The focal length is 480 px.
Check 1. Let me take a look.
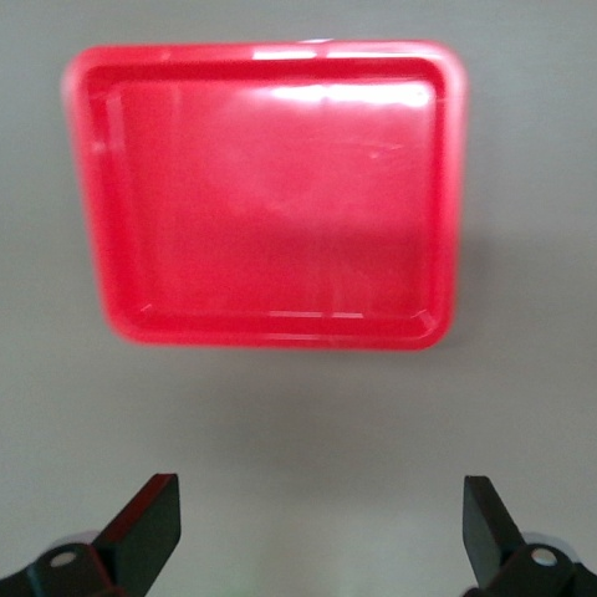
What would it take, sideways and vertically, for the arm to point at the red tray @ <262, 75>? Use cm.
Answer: The move is 6.8 centimetres left and 23.6 centimetres up.
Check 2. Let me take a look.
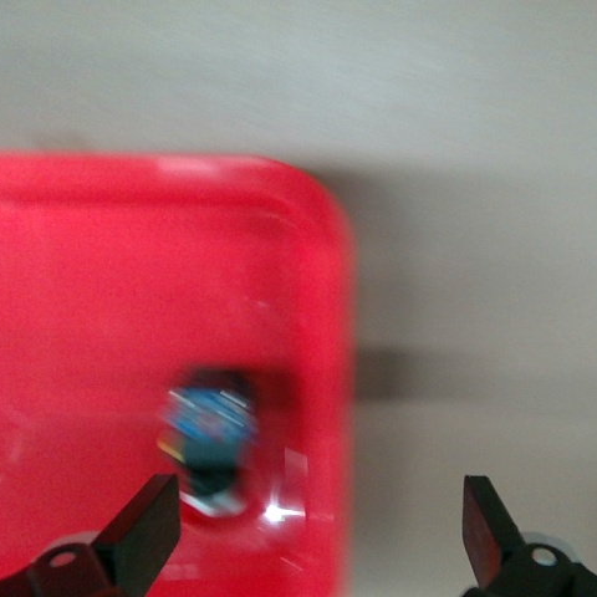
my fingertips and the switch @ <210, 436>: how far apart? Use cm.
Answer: 8.5 centimetres, roughly.
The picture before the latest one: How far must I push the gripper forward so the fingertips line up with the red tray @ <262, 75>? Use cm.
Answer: The red tray @ <262, 75> is 27.0 centimetres ahead.
